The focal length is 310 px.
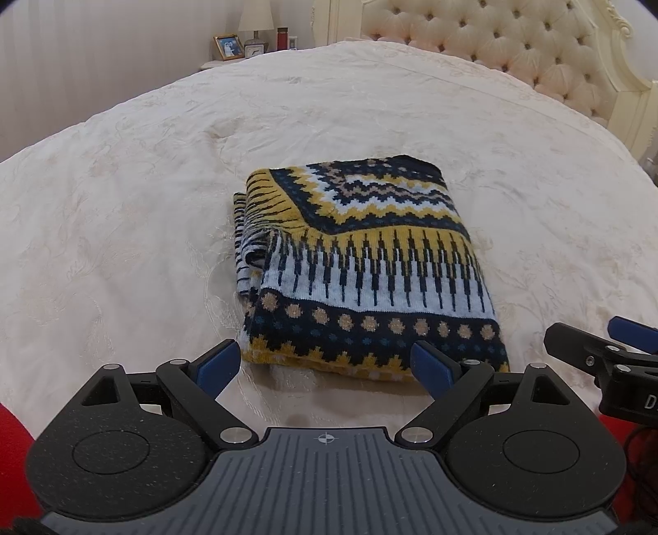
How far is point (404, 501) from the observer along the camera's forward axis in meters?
0.043

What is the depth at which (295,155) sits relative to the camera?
0.406 m

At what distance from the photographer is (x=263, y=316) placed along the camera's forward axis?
199mm

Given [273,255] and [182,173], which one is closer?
[273,255]

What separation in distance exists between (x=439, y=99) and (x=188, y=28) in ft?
4.308

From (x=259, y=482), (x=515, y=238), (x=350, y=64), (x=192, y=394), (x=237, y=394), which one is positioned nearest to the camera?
(x=259, y=482)

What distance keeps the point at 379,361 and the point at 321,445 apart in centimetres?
14.4

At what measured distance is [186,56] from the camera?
3.858 ft

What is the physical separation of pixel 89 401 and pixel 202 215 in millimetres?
274

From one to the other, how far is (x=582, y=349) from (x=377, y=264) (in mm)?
157

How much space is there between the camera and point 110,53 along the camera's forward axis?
2.680 feet

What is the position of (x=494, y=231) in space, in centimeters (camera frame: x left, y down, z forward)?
(-20.6, -5.5, 32.6)

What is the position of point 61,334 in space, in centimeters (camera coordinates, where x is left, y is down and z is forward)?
(24.0, 5.3, 20.4)

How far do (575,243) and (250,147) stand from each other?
0.501 meters

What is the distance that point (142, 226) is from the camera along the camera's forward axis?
0.981 feet

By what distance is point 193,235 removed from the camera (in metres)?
0.294

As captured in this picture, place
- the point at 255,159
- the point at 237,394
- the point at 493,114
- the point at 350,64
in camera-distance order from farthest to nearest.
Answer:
the point at 350,64 > the point at 493,114 > the point at 255,159 > the point at 237,394

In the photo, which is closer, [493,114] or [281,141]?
[281,141]

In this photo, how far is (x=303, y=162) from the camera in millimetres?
395

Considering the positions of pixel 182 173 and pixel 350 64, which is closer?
pixel 182 173

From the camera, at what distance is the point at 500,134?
0.570 metres

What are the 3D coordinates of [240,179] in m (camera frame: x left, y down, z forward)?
(0.102, -0.121, 0.361)

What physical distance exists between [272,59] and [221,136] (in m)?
0.605
